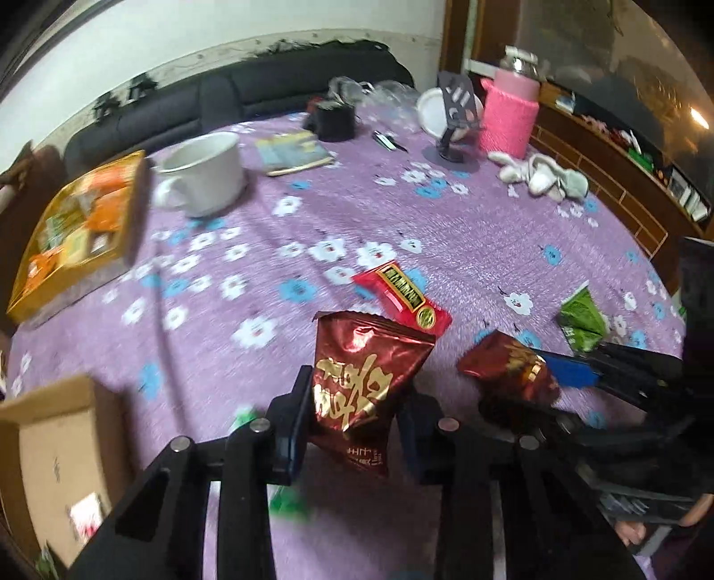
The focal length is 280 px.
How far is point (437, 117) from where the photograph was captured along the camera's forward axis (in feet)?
1.02

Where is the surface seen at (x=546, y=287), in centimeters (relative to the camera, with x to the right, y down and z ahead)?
(16.5, -1.2, 19.3)

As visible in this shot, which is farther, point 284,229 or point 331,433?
point 284,229

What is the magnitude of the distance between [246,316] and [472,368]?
140 millimetres

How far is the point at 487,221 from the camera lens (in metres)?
0.24

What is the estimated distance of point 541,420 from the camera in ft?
0.30

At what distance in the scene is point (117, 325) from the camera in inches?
6.23

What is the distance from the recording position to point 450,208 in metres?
0.25

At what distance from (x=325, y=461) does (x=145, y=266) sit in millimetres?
220

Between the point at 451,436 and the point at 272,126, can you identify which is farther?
the point at 272,126

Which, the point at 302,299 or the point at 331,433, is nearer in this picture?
the point at 331,433

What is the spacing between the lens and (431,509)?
0.11 m

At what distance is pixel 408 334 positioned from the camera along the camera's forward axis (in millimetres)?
101

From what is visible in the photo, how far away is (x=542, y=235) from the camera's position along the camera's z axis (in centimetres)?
23.0

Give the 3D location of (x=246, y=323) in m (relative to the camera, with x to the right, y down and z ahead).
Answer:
(-0.068, 0.014, 0.167)

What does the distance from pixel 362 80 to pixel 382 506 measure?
1457mm

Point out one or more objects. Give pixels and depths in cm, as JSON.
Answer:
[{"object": "phone stand", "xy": [455, 121], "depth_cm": 26.9}, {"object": "white mug", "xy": [205, 174], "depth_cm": 19.6}, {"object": "purple floral tablecloth", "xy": [446, 232], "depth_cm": 22.3}, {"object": "dark red foil snack packet", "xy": [362, 388], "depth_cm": 9.5}, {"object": "book", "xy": [295, 152], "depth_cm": 30.0}, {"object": "pink-sleeved jar", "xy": [509, 112], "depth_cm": 26.2}]

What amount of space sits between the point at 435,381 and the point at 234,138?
0.866ft
